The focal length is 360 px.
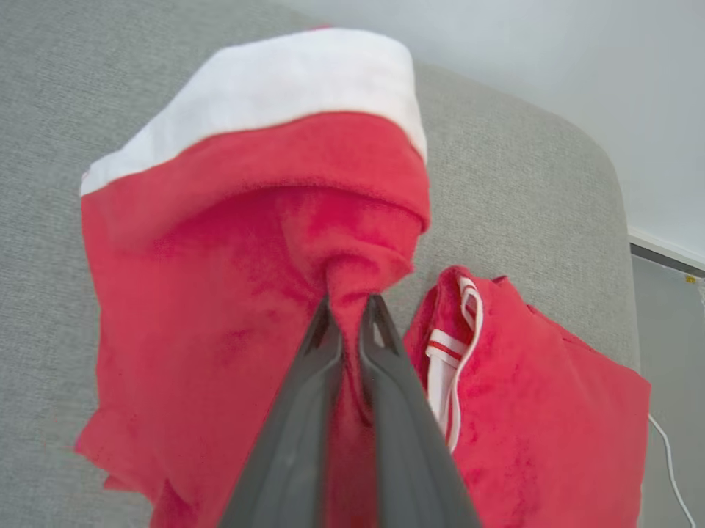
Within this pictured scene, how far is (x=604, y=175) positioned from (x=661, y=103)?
0.179 meters

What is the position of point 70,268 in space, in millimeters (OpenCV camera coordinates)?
(-146, 2, 188)

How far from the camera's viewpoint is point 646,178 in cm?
55.2

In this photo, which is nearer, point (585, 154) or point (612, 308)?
point (612, 308)

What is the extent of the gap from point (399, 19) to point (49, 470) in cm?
49.9

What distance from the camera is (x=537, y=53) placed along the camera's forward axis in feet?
1.400

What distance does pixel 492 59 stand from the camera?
0.445m

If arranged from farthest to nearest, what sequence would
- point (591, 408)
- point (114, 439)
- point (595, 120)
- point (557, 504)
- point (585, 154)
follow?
1. point (595, 120)
2. point (585, 154)
3. point (591, 408)
4. point (557, 504)
5. point (114, 439)

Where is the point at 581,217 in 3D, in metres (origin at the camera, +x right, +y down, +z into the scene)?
(0.211, -0.043, 0.328)

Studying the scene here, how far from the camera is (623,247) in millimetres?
342

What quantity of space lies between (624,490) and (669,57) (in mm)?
456

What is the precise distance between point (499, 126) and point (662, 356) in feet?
2.502

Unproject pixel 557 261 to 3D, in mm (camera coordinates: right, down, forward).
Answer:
(170, -2, 295)

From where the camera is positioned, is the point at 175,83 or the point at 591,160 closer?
the point at 175,83

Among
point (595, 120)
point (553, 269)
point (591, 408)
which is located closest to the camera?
point (591, 408)

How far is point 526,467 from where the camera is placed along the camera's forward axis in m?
0.193

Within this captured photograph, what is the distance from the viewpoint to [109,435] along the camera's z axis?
166 mm

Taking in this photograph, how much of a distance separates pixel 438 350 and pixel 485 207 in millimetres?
137

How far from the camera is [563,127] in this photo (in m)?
0.374

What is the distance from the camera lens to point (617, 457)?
22.0 centimetres

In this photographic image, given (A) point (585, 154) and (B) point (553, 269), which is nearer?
(B) point (553, 269)

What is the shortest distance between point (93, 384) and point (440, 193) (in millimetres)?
244

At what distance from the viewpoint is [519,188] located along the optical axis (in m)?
0.308
